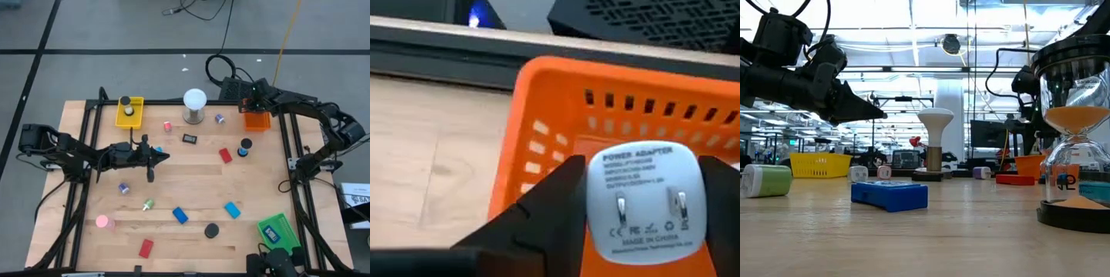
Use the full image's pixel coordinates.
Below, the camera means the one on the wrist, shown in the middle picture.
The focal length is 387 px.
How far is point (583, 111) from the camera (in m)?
0.148
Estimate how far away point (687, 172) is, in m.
0.093
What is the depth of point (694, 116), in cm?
13.5
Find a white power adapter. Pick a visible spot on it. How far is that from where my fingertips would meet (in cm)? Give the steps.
Where the fingertips would meet: at (641, 170), depth ≈ 10.9 cm
White power adapter: at (646, 201), depth ≈ 9.1 cm
Forward = object depth - fingertip depth = 9.1 - 10.9 = -1.8 cm
Right of the fingertips ≈ 0.0 cm
Down from the fingertips ≈ 0.4 cm
Distance = √(forward² + right² + down²) = √((-1.8)² + 0.0² + 0.4²) = 1.8 cm
